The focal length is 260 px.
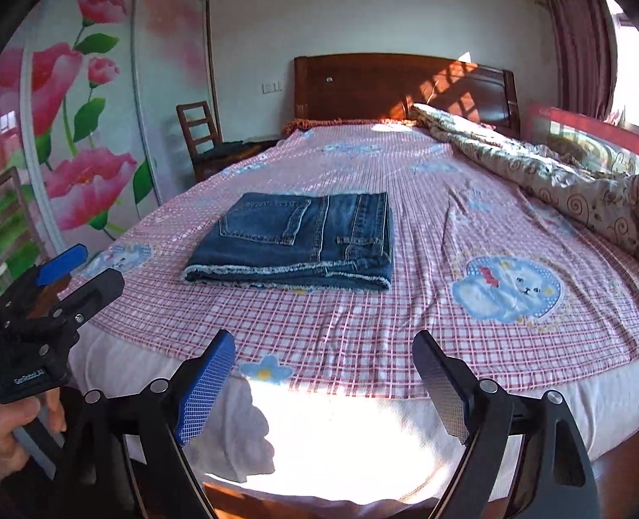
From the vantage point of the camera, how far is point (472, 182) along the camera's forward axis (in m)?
0.605

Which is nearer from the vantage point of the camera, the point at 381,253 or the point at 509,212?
the point at 381,253

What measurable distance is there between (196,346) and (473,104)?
7.195ft

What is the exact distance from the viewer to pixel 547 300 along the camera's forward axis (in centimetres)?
23.0

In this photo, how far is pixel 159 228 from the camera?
1.623ft

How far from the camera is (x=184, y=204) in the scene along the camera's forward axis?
2.002 ft

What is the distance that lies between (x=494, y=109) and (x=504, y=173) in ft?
4.654

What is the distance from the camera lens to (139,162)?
4.171ft

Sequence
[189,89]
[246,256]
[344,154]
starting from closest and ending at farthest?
[246,256]
[344,154]
[189,89]

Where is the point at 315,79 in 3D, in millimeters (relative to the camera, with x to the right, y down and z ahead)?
(-35, -1374, 1638)

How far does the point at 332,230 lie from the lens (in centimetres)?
34.9

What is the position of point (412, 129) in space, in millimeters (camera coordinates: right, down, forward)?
(513, -724, 1252)

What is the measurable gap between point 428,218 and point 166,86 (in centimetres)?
193.5

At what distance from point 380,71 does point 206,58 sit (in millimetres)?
1483

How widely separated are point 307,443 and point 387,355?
103 mm

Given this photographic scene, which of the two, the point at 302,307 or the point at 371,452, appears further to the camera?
the point at 302,307

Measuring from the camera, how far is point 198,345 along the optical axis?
0.238 metres

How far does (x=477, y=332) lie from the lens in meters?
0.218

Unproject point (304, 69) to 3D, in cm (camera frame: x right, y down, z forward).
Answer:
(-12.6, -146.7, 161.0)

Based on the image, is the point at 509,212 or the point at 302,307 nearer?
the point at 302,307

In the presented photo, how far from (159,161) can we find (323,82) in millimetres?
1314

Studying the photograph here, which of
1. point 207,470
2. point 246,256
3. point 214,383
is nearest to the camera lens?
point 214,383

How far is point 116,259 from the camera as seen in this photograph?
1.327 feet
